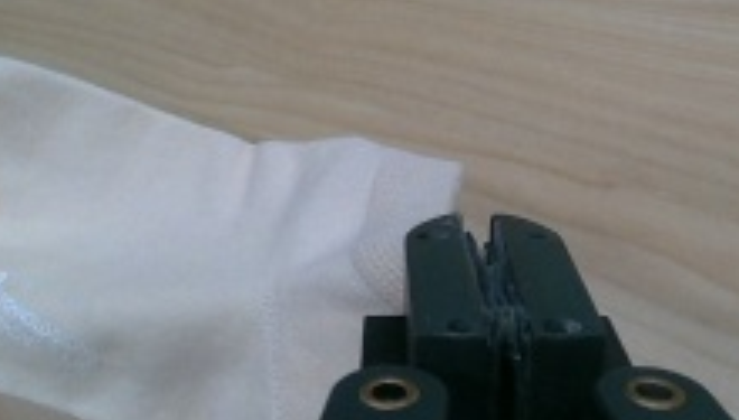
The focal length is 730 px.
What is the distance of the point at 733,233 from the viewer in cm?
18.0

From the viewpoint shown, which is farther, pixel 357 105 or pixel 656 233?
pixel 357 105

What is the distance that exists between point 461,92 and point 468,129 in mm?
17

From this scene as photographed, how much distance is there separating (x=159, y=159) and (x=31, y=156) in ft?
0.114

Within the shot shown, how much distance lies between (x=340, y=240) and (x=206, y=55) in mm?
199

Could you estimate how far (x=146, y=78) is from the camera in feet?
0.991

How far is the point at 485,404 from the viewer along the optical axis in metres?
0.077

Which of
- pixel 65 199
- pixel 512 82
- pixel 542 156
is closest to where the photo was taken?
pixel 65 199

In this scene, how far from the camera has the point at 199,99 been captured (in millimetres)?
283

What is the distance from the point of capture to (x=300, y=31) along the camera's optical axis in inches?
11.44

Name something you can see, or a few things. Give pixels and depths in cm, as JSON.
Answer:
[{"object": "top sock", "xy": [129, 257], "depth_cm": 16.0}]

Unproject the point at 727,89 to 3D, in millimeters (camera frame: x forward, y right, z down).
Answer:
(209, 105, -36)

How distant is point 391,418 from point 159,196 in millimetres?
119

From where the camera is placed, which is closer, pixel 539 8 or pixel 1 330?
pixel 1 330

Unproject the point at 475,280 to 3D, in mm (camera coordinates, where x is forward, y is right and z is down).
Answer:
(89, 13, 9)

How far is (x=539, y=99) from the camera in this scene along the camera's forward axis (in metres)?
0.229

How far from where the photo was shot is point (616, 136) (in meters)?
0.211

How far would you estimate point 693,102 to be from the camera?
0.210 meters
